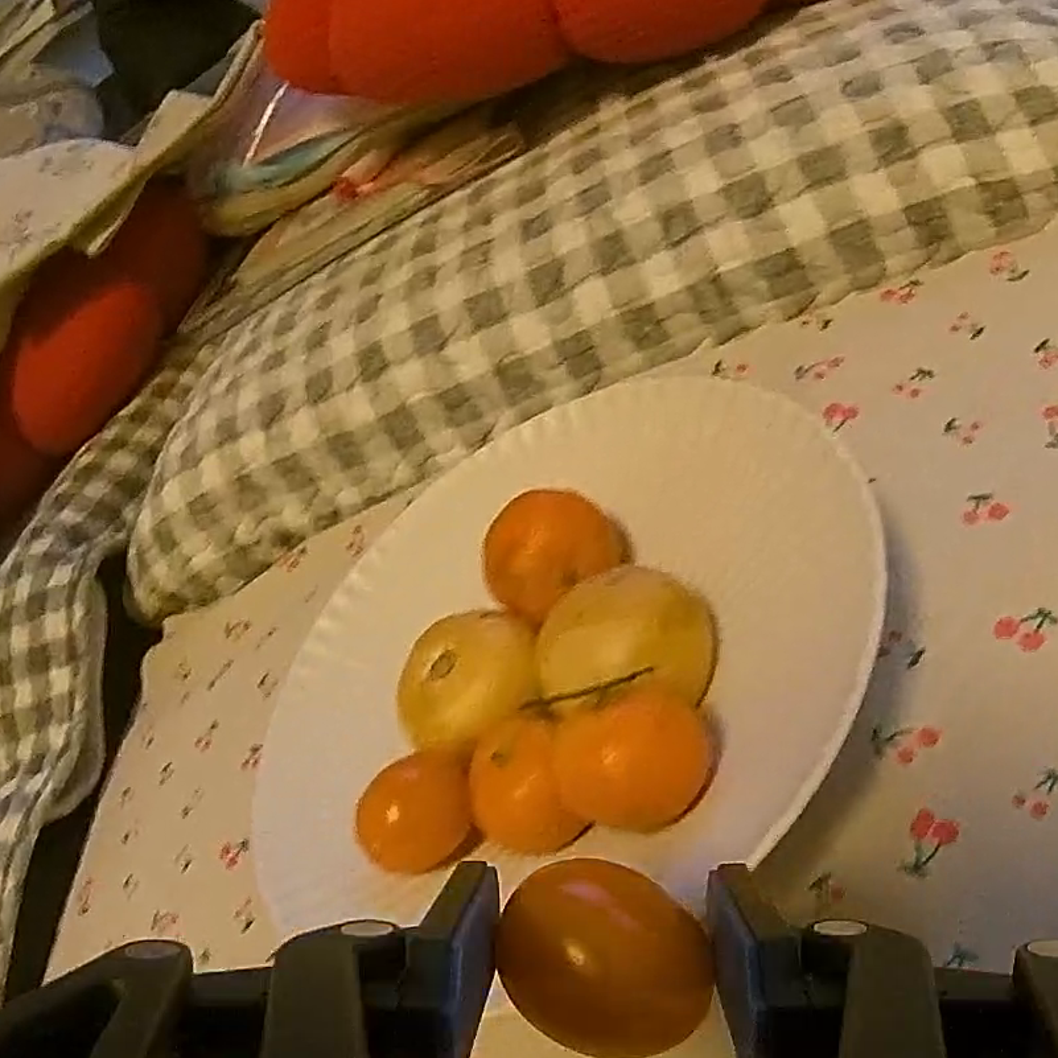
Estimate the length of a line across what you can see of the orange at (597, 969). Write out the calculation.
Actual size ~ 2.7 cm
Edges: (543, 1035), (663, 891)
Size in the image = sqrt((663 - 543)**2 + (1035 - 891)**2) = 187 px
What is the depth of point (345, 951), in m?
0.09
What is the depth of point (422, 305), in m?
0.41
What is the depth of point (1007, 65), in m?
0.31
